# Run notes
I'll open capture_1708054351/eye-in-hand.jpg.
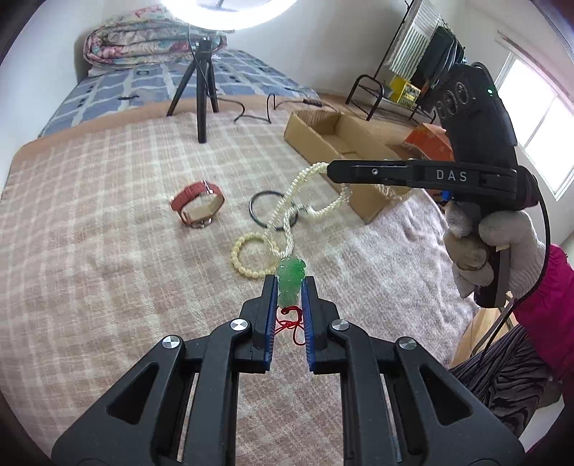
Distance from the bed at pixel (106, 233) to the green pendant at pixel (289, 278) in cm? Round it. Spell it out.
twenty-five centimetres
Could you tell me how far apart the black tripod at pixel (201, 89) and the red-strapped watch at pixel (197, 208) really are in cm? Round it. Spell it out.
twenty-three centimetres
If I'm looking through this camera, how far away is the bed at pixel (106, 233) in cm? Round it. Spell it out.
twenty-one centimetres
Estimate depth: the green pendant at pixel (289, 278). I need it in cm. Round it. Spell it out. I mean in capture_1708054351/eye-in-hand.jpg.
twelve centimetres
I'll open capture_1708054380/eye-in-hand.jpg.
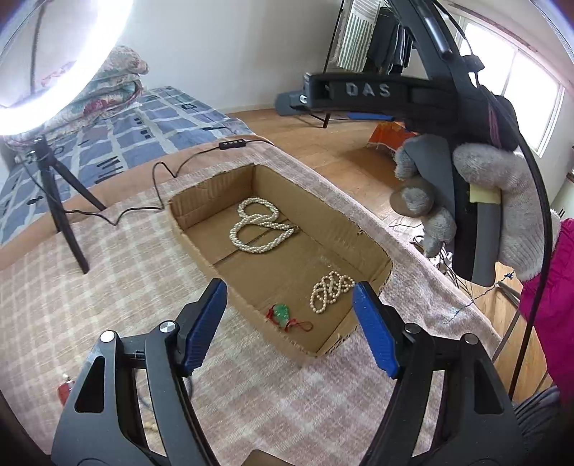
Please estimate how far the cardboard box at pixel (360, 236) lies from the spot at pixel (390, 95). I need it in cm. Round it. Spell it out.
twenty-two centimetres
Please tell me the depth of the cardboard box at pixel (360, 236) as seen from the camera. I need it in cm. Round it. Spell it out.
twenty-nine centimetres
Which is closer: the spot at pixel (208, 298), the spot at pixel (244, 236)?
the spot at pixel (208, 298)
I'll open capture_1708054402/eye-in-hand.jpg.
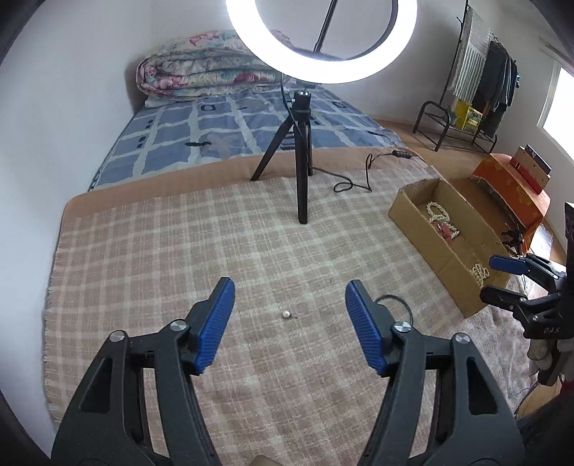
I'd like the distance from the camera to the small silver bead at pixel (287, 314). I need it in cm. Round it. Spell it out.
twenty-five centimetres
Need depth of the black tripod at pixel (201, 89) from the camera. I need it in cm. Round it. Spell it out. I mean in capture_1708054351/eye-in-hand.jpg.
thirty-two centimetres
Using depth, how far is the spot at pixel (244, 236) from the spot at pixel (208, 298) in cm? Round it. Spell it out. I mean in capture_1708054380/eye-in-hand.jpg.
twenty-two centimetres
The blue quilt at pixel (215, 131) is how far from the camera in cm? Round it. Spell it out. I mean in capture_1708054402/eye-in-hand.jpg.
fifty-seven centimetres
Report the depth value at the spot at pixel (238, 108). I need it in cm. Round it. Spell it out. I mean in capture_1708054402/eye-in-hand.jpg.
seventy-four centimetres
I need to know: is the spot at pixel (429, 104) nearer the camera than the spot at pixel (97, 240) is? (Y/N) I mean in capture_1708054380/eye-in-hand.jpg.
Y
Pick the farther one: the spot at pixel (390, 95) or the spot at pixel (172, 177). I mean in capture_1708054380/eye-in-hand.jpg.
the spot at pixel (172, 177)
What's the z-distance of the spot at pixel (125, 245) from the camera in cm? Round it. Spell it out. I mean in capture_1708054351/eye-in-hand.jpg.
twenty-one centimetres
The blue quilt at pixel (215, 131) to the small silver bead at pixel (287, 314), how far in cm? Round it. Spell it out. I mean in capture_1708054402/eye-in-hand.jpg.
fifty-three centimetres
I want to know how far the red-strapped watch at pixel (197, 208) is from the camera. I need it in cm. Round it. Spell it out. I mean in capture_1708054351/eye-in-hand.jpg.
twenty-eight centimetres
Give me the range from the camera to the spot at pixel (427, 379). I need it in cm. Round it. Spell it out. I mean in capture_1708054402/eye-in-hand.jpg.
nineteen centimetres
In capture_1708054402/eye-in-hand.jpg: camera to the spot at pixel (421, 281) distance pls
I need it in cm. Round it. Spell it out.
thirty centimetres
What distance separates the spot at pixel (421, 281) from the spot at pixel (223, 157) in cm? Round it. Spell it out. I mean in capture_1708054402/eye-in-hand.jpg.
forty-eight centimetres
